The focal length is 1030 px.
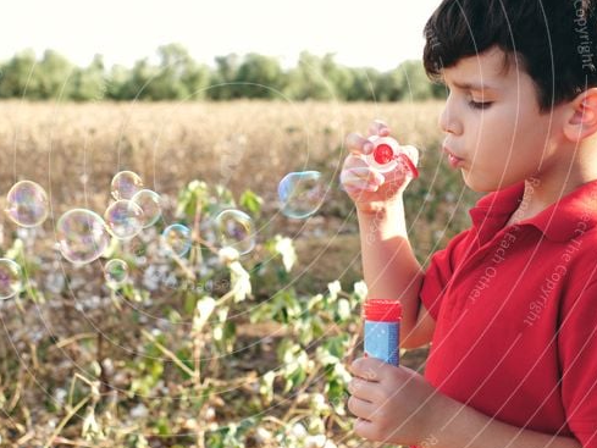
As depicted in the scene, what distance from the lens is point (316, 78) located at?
19.9 ft

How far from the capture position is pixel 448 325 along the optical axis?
4.56 ft

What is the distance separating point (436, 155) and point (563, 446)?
4.89 m

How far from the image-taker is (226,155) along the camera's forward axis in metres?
5.22

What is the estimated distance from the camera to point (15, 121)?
547cm

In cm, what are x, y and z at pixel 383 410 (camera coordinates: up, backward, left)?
(-23, -127, -10)

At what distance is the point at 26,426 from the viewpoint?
10.4ft

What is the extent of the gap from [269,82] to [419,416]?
5.23 meters

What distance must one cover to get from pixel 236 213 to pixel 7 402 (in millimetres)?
1232

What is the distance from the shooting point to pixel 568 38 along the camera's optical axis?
51.1 inches

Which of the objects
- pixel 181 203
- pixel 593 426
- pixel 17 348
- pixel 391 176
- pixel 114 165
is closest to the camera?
pixel 593 426

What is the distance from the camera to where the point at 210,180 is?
491 cm

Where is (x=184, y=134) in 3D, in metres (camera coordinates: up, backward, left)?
(0.48, -5.49, 0.61)

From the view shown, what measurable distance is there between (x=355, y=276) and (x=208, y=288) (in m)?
1.02

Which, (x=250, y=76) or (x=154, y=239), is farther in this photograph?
(x=250, y=76)

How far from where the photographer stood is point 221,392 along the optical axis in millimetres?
2965

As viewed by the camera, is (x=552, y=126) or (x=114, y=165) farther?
(x=114, y=165)

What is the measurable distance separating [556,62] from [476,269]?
0.95ft

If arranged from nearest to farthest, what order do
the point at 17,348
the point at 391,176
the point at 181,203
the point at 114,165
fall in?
the point at 391,176 → the point at 181,203 → the point at 17,348 → the point at 114,165

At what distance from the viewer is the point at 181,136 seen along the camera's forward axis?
18.0ft

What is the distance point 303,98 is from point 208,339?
346cm

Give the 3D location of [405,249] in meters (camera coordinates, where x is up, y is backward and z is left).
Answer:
(-0.04, -1.54, -0.16)
